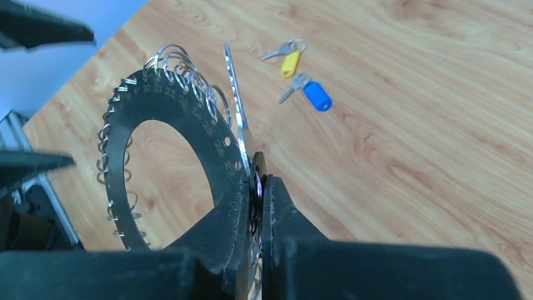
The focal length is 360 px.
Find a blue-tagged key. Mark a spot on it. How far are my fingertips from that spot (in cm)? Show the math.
Where the fingertips would meet: at (242, 186), depth ≈ 14.9 cm
Blue-tagged key: at (313, 90), depth ≈ 47.5 cm
Ahead = object depth - fingertip depth = 47.5 - 14.9 = 32.6 cm
Right of the fingertips ≈ 8.1 cm
Down from the fingertips ≈ -8.7 cm
Distance = √(ahead² + right² + down²) = √(32.6² + 8.1² + (-8.7)²) = 34.7 cm
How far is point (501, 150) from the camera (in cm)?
37.0
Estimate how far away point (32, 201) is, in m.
0.574
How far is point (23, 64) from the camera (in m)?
0.664
